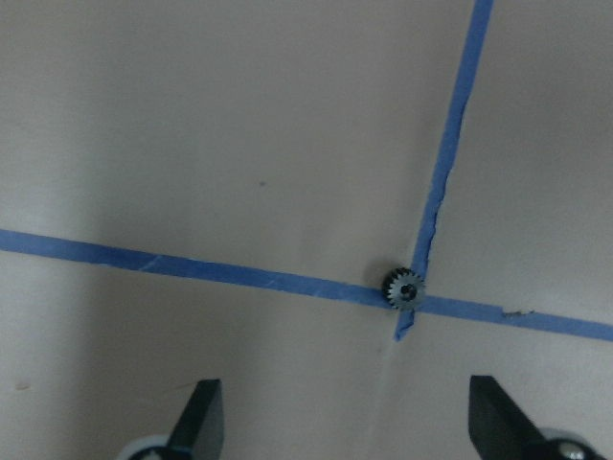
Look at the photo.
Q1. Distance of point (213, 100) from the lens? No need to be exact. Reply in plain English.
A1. It's about 9 inches away.

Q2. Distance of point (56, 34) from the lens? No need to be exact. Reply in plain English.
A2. It's about 8 inches away.

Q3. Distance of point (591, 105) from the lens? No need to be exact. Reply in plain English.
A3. It's about 10 inches away.

